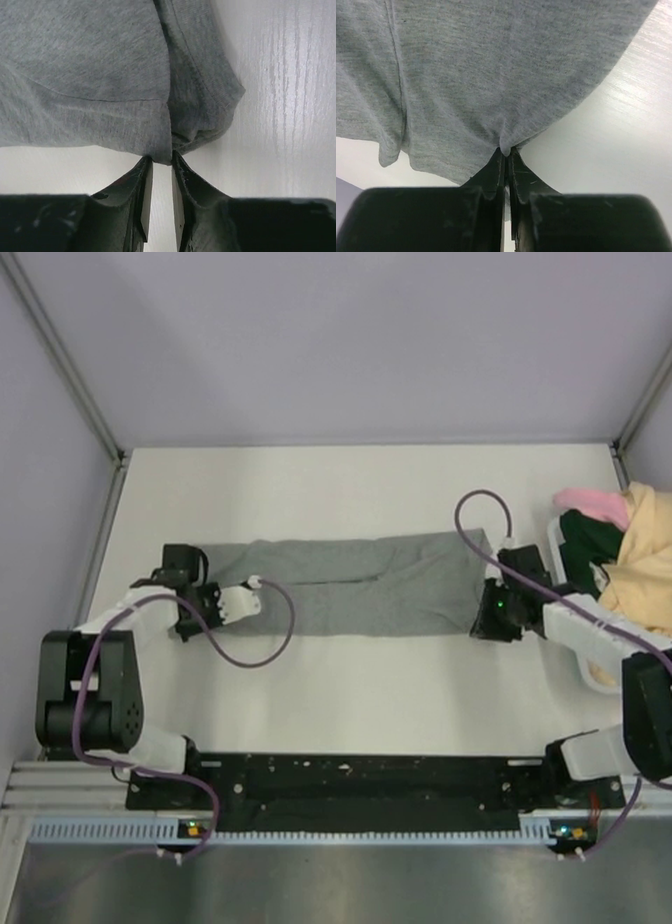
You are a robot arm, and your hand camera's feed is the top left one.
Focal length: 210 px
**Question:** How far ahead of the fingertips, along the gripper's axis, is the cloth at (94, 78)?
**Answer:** About 33 mm

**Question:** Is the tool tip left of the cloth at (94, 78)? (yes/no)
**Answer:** No

